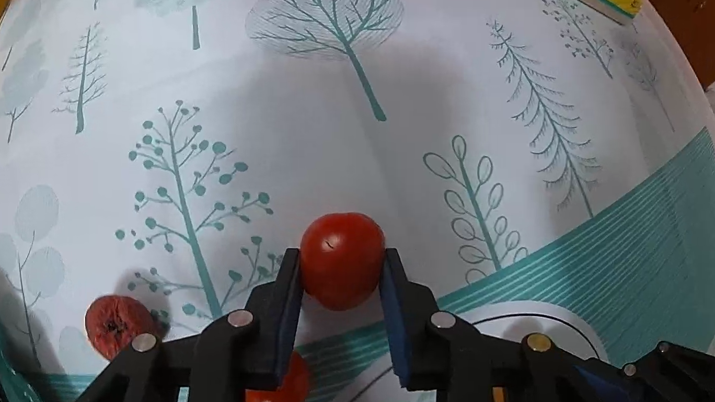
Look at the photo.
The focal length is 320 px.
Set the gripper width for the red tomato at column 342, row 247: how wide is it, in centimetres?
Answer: 2.8
